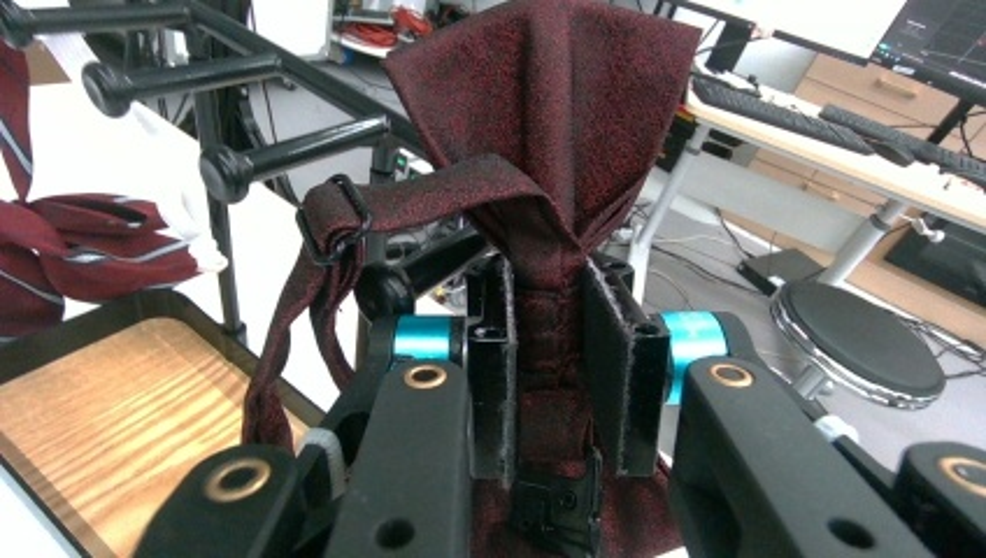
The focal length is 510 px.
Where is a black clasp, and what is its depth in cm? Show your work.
Location: (556, 503)
Opposite edges: (512, 503), (601, 503)
Apparent size = 601 − 512 = 89 px
Real size ≈ 1.6 cm
Depth = focal length × real size / apparent size = 510 × 1.6 / 89 = 9.2 cm
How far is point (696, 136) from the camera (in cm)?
151.5
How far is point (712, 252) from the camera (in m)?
2.04
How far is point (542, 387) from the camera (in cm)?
9.6
